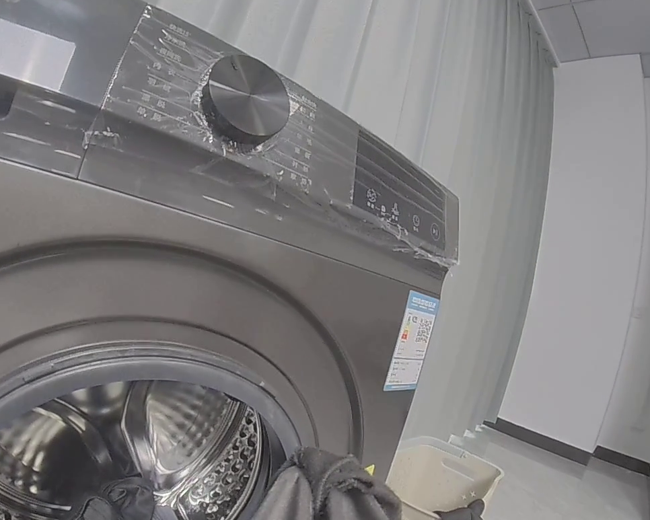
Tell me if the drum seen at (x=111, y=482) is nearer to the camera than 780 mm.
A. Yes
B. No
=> A
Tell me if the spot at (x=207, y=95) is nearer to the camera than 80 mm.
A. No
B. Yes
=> A
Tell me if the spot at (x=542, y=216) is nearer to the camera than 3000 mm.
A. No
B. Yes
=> B
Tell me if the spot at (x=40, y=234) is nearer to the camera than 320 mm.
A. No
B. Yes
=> B
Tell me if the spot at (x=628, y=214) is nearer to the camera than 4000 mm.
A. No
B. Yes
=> B
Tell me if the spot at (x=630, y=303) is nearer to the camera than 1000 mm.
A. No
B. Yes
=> A
